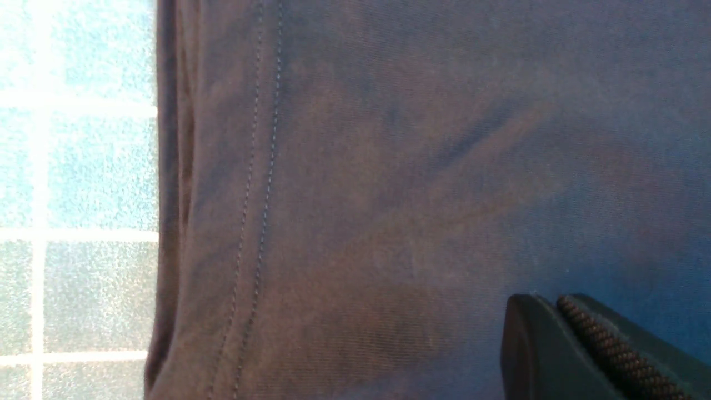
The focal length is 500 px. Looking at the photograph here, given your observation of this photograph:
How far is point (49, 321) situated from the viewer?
6.10 inches

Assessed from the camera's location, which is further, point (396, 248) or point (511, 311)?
point (396, 248)

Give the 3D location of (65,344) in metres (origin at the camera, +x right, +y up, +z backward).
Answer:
(-0.091, -0.043, -0.157)

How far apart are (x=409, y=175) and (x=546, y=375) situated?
0.077 metres

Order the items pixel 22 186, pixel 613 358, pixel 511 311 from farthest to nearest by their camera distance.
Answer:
pixel 22 186 > pixel 511 311 > pixel 613 358

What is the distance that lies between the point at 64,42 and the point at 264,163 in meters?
0.068

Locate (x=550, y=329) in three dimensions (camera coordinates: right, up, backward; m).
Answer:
(0.038, -0.024, -0.098)

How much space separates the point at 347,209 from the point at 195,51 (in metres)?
0.065

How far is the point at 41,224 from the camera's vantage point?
5.96 inches

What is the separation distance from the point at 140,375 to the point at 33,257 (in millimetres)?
50

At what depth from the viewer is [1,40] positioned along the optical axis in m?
0.143

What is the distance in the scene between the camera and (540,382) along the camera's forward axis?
8.7 centimetres

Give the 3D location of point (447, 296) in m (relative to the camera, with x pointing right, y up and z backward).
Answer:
(0.027, -0.027, -0.151)

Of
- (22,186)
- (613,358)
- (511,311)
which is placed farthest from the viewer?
(22,186)

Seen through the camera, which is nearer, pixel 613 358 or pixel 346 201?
pixel 613 358

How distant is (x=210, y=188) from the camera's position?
0.148 m

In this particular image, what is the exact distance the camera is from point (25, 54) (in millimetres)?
145

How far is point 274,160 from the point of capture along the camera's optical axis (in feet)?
0.482

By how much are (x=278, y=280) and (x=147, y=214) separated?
0.160 ft

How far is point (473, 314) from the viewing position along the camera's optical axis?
15.2cm

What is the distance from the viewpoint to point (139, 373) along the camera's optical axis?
164 mm

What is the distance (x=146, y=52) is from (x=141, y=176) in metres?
0.038

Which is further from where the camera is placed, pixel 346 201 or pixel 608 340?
pixel 346 201
